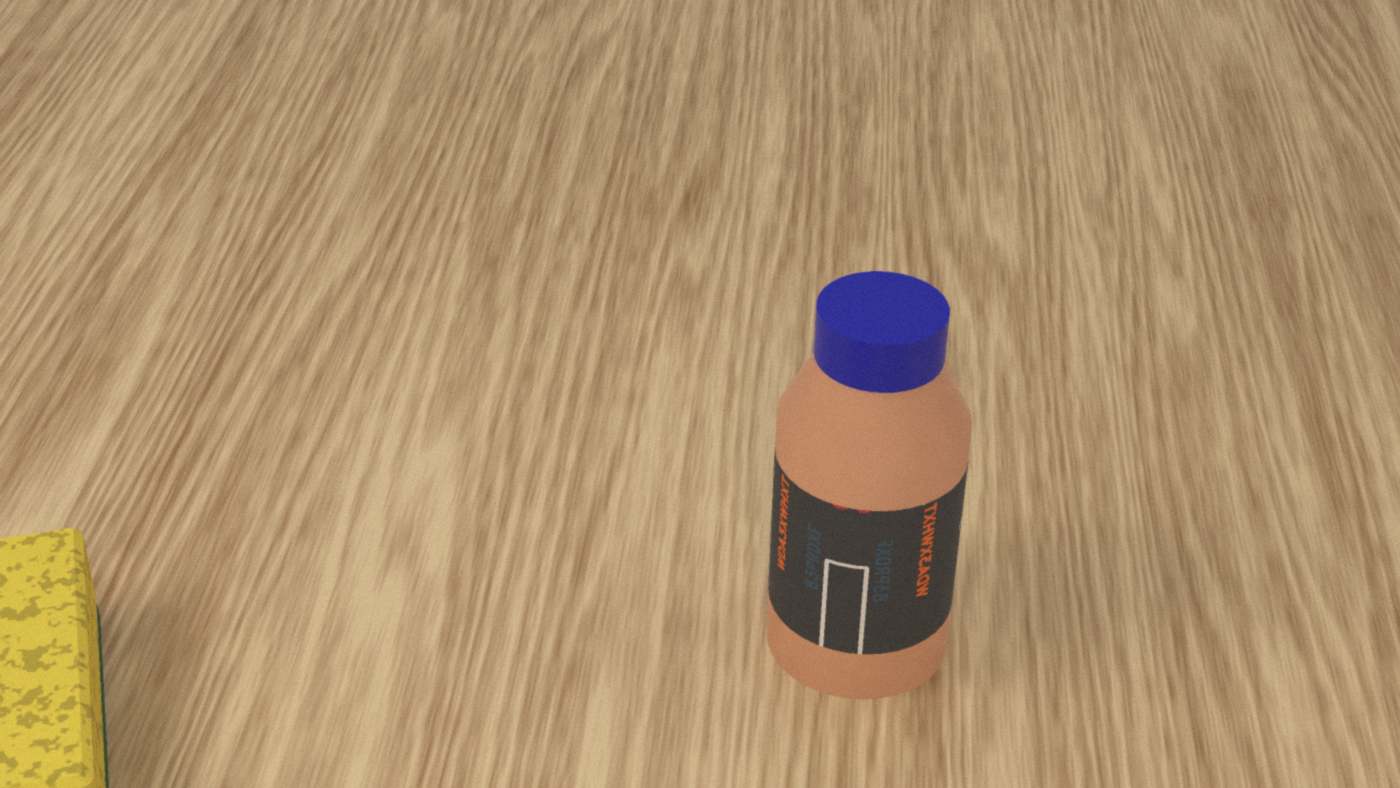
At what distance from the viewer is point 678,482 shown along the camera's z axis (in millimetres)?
570

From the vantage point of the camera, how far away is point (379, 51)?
0.779 m

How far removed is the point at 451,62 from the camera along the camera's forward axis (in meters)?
0.773

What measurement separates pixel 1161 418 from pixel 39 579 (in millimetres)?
313

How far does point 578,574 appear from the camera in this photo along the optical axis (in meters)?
0.538

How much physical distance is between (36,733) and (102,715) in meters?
0.040

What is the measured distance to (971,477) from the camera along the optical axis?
0.574 meters

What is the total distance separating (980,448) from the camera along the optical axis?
58.4 cm

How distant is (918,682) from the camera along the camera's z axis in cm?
50.5

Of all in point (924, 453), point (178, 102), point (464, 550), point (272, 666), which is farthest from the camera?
point (178, 102)

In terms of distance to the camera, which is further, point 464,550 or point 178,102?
point 178,102

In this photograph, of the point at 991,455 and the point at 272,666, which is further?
the point at 991,455

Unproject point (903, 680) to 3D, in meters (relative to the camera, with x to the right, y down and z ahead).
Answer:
(0.050, 0.070, 0.501)

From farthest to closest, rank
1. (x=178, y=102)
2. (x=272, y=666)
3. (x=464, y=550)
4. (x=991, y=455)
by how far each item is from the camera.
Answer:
(x=178, y=102), (x=991, y=455), (x=464, y=550), (x=272, y=666)

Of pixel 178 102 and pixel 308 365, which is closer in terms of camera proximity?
pixel 308 365

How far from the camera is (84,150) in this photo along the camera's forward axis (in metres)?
0.715

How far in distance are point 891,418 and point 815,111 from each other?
1.005 feet

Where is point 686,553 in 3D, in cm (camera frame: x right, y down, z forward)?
(-0.4, 4.2, 54.5)

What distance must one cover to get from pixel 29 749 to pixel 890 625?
0.643 ft

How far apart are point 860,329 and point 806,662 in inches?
3.65

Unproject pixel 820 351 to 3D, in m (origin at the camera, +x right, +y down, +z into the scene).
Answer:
(0.027, -0.010, 0.462)

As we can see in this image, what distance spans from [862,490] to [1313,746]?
12.9cm

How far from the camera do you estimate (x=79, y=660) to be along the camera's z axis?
1.527 ft
